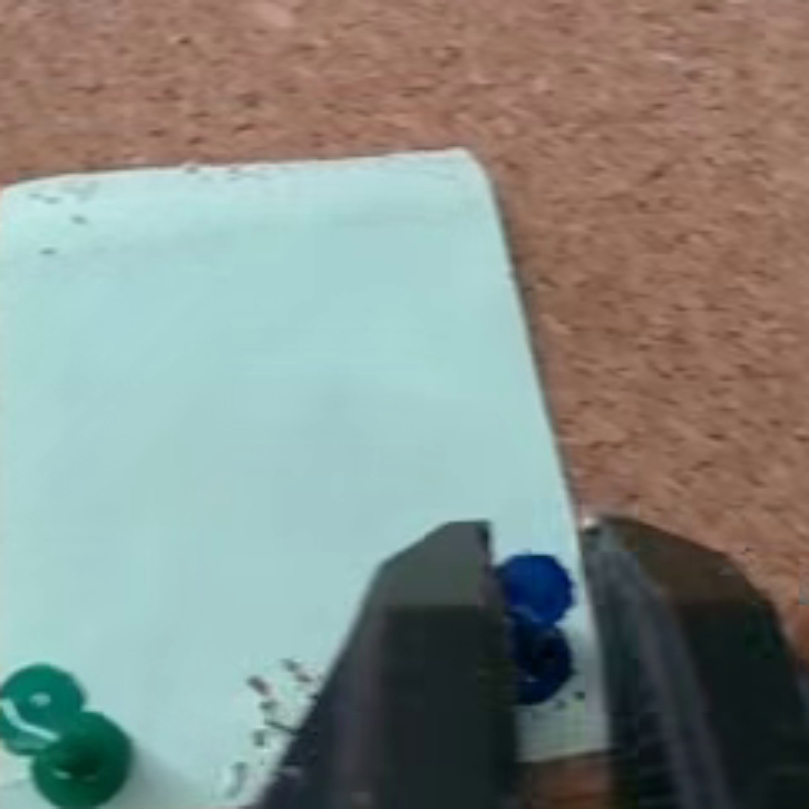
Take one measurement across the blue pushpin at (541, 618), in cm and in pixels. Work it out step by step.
Physical size ≈ 1.1 cm
Endpoints: (531, 556), (555, 694)
Apparent size = √((555 - 531)² + (694 - 556)²) = 140 px
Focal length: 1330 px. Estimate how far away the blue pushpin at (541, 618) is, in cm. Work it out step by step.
Distance = focal length × physical size / apparent size = 1330 × 1.1 / 140 = 10.5 cm
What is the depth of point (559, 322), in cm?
13.3
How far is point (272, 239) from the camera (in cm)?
13.9
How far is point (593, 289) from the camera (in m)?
0.136
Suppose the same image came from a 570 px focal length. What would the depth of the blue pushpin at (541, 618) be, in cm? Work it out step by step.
Distance = focal length × physical size / apparent size = 570 × 1.1 / 140 = 4.5 cm
